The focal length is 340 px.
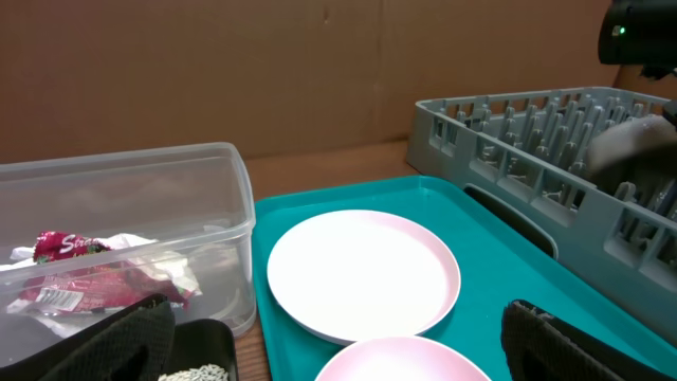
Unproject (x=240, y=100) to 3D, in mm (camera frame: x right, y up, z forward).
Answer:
(-161, 149, 558)

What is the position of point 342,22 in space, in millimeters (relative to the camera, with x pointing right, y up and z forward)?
(4, 274, 556)

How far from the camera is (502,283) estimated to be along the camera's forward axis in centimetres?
34.9

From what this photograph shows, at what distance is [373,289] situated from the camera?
0.334 meters

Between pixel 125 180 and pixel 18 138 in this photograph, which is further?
pixel 18 138

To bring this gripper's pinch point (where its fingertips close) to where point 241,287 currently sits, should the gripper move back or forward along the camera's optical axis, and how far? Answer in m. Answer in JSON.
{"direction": "forward", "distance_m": 0.181}

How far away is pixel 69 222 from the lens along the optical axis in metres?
0.367

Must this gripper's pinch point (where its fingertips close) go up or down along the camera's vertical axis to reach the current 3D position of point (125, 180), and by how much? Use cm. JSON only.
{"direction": "up", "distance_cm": 4.6}

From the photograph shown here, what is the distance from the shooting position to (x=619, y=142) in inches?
14.90

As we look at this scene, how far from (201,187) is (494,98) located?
53.7 centimetres

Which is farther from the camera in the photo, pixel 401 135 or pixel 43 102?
pixel 401 135

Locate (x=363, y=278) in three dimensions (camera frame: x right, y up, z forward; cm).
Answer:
(2.4, -8.8, 34.5)

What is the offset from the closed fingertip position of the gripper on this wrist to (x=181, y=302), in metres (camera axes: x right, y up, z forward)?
(-0.117, -0.049, 0.160)

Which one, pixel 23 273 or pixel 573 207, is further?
pixel 573 207

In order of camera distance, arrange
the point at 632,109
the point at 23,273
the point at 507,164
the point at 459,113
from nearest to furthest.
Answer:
the point at 23,273 → the point at 507,164 → the point at 459,113 → the point at 632,109

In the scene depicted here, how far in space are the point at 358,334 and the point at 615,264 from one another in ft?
0.809

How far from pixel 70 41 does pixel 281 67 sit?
284 millimetres

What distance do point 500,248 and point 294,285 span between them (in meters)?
0.242

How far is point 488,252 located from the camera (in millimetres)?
393

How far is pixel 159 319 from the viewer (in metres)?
0.088

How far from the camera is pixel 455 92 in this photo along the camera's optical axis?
693mm

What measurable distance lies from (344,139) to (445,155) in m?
0.208

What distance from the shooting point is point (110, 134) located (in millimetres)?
518

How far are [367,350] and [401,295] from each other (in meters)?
0.102

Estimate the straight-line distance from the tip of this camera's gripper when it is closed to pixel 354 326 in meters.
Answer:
0.216

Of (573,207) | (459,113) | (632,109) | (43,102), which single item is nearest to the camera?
(573,207)

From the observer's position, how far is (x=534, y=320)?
0.267ft
